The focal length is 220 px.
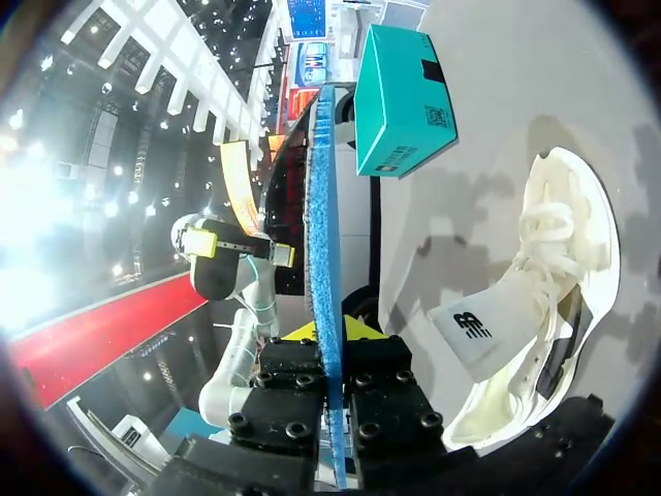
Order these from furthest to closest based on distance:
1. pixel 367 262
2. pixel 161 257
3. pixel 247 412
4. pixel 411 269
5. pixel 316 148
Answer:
pixel 161 257, pixel 367 262, pixel 411 269, pixel 316 148, pixel 247 412

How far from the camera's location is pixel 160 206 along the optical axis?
156.85 inches

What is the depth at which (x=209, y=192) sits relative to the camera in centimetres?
537.4

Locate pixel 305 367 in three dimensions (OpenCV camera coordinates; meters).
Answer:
(-0.010, 0.043, 0.063)

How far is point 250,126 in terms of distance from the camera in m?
5.652

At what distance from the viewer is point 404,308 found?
636mm

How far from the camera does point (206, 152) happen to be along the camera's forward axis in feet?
16.855

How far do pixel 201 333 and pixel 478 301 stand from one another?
687.5 cm

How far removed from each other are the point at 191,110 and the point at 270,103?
2.448m

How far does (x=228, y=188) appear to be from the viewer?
5439 millimetres

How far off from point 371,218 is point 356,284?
828mm

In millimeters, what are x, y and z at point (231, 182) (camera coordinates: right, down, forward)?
(-2834, -1517, 5412)

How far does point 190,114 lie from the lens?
437.6cm

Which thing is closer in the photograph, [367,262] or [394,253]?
[394,253]

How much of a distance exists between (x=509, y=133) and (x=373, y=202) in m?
2.461

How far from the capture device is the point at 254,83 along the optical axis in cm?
542.7

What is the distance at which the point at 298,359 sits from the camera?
6.5 centimetres

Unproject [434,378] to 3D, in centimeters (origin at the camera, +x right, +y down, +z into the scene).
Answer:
(22.4, 31.9, 38.3)

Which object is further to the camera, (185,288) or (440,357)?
(185,288)

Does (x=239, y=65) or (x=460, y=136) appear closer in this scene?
(x=460, y=136)

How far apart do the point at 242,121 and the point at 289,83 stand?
1.918 m

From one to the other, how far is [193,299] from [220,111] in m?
5.556

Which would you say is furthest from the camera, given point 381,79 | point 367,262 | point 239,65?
point 239,65
